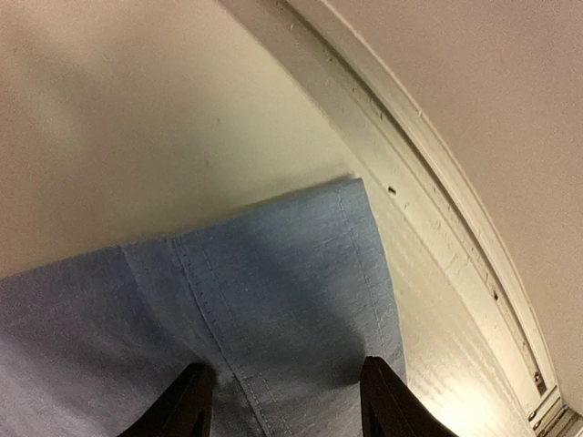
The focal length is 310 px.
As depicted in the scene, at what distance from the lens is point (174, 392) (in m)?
0.072

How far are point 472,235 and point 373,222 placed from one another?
4.4 centimetres

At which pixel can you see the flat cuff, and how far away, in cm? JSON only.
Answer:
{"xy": [273, 282], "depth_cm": 9.8}

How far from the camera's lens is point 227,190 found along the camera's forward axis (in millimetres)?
87

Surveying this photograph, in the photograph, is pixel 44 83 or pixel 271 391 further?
pixel 271 391

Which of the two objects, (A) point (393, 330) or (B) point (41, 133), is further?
(A) point (393, 330)

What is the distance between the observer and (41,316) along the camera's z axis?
82 mm

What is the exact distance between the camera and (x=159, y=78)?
79 millimetres

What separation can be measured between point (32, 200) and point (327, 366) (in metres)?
0.113

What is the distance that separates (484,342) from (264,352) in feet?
0.324

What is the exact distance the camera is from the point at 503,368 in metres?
0.121

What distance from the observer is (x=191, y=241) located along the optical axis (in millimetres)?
90

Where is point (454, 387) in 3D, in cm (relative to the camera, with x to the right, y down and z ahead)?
(7.7, 7.7, 11.5)

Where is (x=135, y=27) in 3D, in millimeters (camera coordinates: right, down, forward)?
(-45, -58, 75)

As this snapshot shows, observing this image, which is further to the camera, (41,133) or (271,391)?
(271,391)

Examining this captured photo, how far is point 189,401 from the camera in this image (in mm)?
74

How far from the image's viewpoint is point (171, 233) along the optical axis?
0.294ft

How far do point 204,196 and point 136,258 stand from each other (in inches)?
1.19
